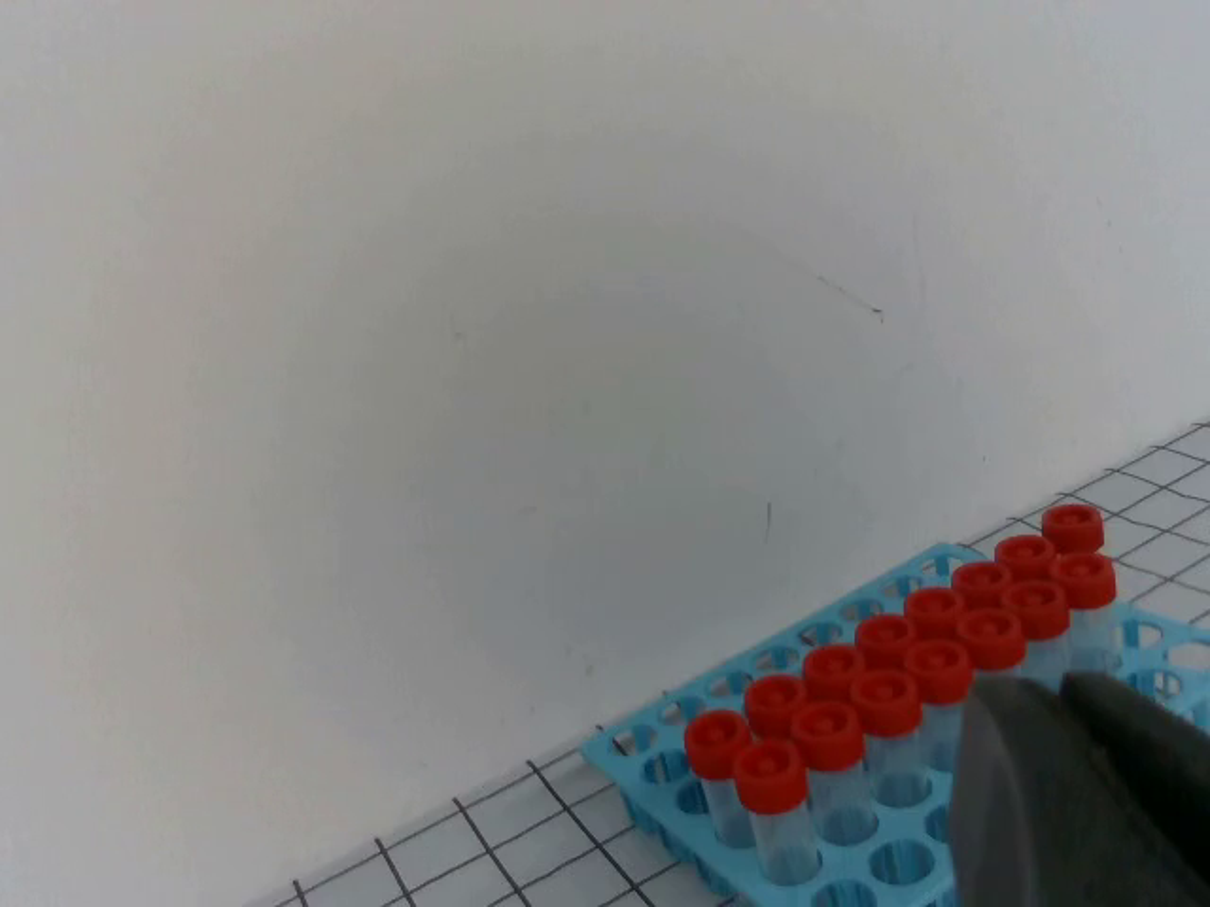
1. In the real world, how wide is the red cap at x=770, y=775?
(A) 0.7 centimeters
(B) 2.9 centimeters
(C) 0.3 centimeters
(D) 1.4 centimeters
B
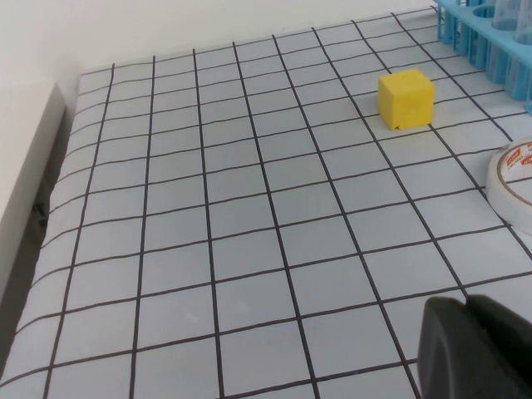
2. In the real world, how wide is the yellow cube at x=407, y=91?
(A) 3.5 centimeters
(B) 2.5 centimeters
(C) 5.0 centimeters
C
